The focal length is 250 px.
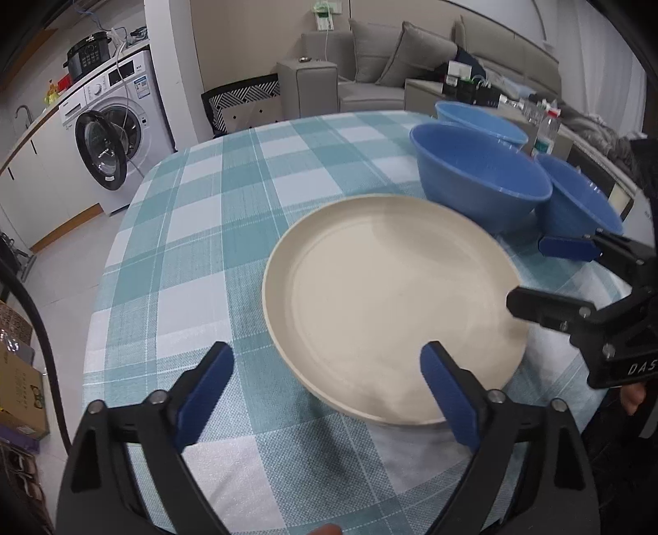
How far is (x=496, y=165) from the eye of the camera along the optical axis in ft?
0.839

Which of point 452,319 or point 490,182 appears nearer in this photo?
point 452,319

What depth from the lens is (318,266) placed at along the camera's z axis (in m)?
0.214

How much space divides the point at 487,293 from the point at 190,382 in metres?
0.218

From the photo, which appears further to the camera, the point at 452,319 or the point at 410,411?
the point at 452,319

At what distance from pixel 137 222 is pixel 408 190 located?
1.297ft

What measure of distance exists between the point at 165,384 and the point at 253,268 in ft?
0.438

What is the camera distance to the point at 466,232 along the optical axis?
21.1cm

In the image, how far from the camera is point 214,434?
0.456 feet

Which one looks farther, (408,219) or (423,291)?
(408,219)

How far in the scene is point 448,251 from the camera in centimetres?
21.8

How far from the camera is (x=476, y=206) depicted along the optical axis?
19.1 centimetres

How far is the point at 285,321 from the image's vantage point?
17.3 cm

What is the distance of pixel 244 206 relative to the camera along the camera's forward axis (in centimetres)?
29.5

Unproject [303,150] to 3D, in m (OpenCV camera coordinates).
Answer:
(-0.040, -0.207, 0.388)

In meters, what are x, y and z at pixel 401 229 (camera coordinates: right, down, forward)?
(0.072, -0.043, 0.236)

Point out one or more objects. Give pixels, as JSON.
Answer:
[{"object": "bottle", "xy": [546, 131]}]

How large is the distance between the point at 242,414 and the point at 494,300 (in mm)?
216
